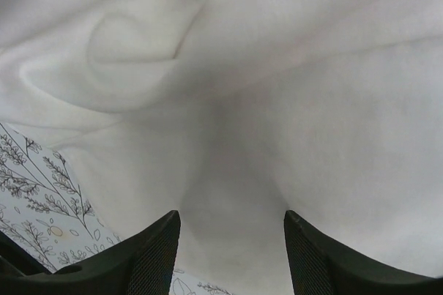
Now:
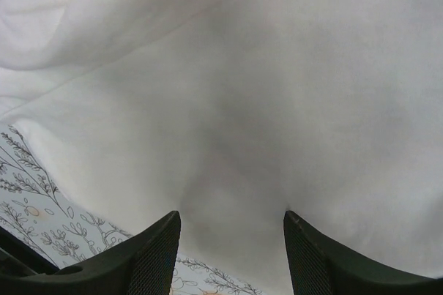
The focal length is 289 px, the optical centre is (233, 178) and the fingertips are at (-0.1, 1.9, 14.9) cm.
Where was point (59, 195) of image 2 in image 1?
[89, 218]
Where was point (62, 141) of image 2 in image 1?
[106, 169]
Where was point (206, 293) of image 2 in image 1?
out of view
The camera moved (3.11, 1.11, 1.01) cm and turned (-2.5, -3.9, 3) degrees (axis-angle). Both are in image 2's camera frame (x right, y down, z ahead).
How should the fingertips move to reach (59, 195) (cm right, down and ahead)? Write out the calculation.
Match in image 1: (89, 218)
Lens distortion: small
Corrected for the turn = (89, 218) rotated by (2.5, 3.9, -3) degrees = (115, 211)
Disparity in x = 115 - 59 = 56 px
Pixels from centre = 115 - 233 = -118 px
Depth = (focal length × move right - pixels from centre × move ahead) / disparity = (289 × 3.11 - (-118) × 1.01) / 56 = (898.79 - (-119.18)) / 56 = 1017.97 / 56 = 18.2 cm
Right of the camera = (x - centre x) × depth / focal length = (59 - 233) × 18.2 / 289 = -11.0 cm
Down from the camera = (y - centre y) × depth / focal length = (195 - 178) × 18.2 / 289 = 1.1 cm
From the fingertips = (right, down, depth) - fingertips = (-11.0, 1.1, 18.2) - (-0.1, 1.9, 14.9) = (-10.9, -0.8, 3.3) cm
Is that point where the fingertips would close? no
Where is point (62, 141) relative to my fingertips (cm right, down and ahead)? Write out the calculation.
Match in image 1: (106, 169)
Lens distortion: small
Corrected for the turn = (106, 169) rotated by (2.5, 3.9, -3) degrees = (128, 163)
Disparity in x = 128 - 62 = 66 px
Pixels from centre = 128 - 233 = -105 px
Depth = (focal length × move right - pixels from centre × move ahead) / disparity = (289 × 3.11 - (-105) × 1.01) / 66 = (898.79 - (-106.05)) / 66 = 1004.84 / 66 = 15.2 cm
Right of the camera = (x - centre x) × depth / focal length = (62 - 233) × 15.2 / 289 = -9.0 cm
Down from the camera = (y - centre y) × depth / focal length = (141 - 178) × 15.2 / 289 = -1.9 cm
From the fingertips = (right, down, depth) - fingertips = (-9.0, -1.9, 15.2) - (-0.1, 1.9, 14.9) = (-8.9, -3.8, 0.3) cm
Is that point where the fingertips would close? no
